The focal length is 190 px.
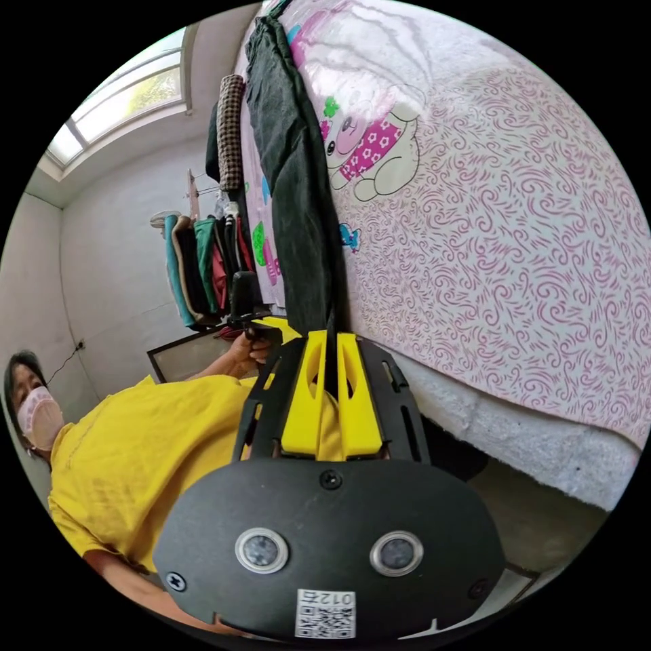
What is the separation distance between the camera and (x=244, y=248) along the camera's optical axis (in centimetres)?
68.0

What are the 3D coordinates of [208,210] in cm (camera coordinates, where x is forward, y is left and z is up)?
(148.1, 121.1, 121.9)

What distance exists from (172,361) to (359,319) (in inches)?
96.19

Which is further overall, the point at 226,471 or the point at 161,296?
the point at 161,296

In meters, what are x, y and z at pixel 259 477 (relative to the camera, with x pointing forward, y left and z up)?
(0.043, 0.019, -0.042)

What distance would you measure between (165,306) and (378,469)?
2.36 meters

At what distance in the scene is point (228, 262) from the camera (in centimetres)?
66.1

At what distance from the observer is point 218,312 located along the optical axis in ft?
2.28

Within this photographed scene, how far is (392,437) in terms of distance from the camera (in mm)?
61

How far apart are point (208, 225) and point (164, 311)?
1.65 meters

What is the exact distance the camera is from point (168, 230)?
1.794ft

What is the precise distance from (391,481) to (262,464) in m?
0.04

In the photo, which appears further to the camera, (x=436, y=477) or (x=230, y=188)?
(x=230, y=188)

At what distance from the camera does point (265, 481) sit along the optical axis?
0.138ft

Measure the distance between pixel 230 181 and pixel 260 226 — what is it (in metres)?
0.36

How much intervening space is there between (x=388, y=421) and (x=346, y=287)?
0.404 ft

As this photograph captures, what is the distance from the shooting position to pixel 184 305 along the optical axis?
2.045 feet

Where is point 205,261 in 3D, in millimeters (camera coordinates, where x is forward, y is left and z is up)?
(606, 464, 262)

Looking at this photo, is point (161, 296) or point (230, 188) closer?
point (230, 188)

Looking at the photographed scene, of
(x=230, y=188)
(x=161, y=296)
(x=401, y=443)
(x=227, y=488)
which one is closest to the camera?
(x=227, y=488)

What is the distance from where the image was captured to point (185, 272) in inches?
23.65

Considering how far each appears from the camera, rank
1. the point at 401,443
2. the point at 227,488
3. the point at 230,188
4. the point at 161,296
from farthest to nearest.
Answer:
the point at 161,296 → the point at 230,188 → the point at 401,443 → the point at 227,488

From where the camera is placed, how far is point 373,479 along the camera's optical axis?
0.04 meters
